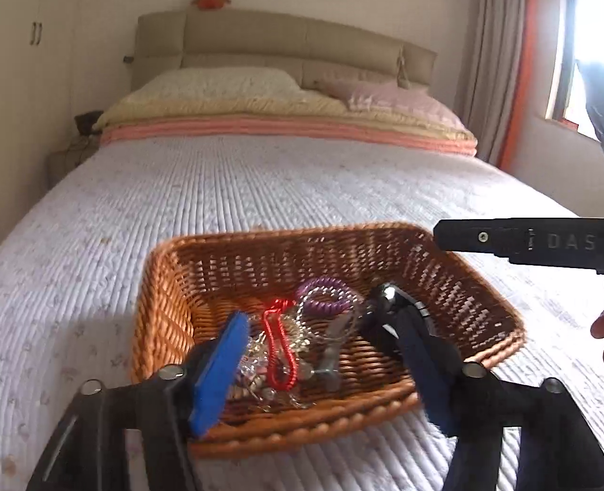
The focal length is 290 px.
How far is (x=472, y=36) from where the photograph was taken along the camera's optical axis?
5.087ft

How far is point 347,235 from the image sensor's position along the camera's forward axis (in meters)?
0.29

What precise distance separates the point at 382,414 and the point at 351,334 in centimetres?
8.8

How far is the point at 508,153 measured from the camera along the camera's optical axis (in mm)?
1564

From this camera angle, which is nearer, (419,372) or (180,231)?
(419,372)

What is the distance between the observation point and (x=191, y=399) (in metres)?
0.07

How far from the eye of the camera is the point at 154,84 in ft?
3.06

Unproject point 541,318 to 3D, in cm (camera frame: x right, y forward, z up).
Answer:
(30.8, 27.6, -9.7)

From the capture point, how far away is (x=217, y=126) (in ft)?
3.07

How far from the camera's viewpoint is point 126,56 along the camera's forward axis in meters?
1.21

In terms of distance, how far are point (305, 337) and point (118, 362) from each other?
15.7cm

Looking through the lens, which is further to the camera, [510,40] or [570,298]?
[510,40]

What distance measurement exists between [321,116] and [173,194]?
29.77 inches

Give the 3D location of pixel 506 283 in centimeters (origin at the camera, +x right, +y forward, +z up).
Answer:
(28.7, 33.8, -5.6)

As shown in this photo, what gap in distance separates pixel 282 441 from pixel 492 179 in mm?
1144

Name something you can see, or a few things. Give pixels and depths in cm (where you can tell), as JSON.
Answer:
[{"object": "purple coil bracelet", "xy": [324, 295]}, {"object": "white quilted bedspread", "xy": [277, 183], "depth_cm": 56.3}, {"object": "brown wicker basket", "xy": [167, 321], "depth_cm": 18.5}, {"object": "red coil bracelet", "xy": [279, 350]}]

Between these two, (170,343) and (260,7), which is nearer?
(170,343)

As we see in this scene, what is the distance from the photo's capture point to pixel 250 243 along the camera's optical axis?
25.7 cm
